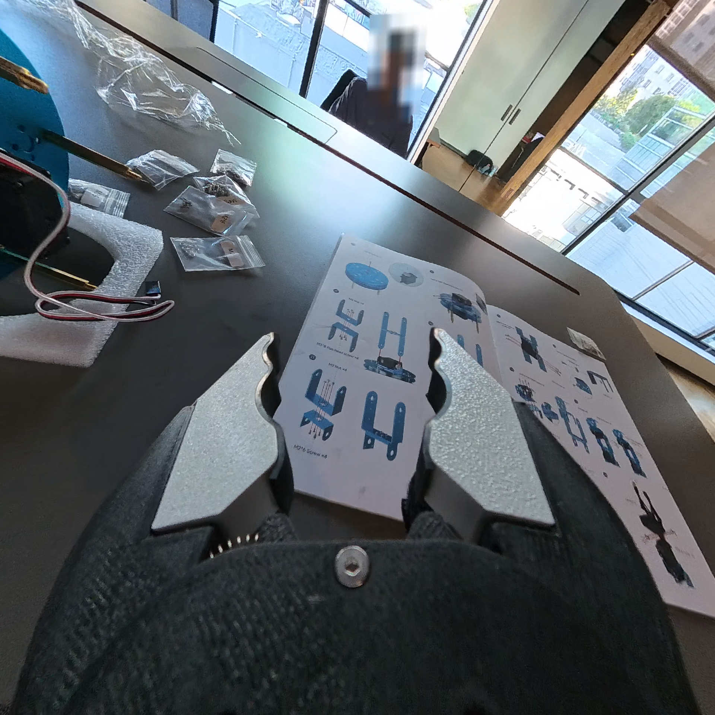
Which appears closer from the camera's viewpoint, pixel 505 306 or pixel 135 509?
pixel 135 509

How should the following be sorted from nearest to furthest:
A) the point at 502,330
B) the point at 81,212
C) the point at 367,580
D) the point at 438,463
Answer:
the point at 367,580, the point at 438,463, the point at 81,212, the point at 502,330

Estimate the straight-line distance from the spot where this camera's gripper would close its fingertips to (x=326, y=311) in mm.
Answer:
114

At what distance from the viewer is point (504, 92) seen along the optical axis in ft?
10.29

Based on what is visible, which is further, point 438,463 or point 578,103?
point 578,103

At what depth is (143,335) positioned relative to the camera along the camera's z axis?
185mm

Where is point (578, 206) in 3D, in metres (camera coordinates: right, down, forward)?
(2.402, -1.644, 3.266)

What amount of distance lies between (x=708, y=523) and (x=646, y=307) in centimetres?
500.0

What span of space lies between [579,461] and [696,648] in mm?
136

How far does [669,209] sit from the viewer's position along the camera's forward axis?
2.93 meters

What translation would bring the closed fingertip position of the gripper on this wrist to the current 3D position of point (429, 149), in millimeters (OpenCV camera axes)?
(878, -2516, 3494)

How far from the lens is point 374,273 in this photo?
321 mm

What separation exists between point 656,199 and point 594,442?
4.03m

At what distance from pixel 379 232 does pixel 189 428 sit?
364 millimetres

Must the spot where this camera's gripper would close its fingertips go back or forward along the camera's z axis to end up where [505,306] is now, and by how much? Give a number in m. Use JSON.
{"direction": "forward", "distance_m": 0.260}

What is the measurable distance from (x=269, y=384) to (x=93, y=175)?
0.915 ft

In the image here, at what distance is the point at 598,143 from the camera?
2854 millimetres

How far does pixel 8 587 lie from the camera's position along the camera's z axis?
4.34 inches

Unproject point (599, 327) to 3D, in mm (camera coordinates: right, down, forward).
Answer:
(416, -52, 516)

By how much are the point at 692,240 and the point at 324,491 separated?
4.72m

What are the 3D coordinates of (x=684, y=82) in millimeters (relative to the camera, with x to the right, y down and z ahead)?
(2677, -2253, 2455)

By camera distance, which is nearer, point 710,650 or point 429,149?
point 710,650

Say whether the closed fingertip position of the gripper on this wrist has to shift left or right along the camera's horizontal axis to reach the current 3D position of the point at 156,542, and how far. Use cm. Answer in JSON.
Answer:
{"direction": "left", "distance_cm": 3.7}

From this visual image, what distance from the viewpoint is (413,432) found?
0.713 feet

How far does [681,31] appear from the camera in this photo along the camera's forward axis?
2.15 meters

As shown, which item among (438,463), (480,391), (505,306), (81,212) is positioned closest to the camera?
(438,463)

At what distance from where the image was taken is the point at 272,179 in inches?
13.91
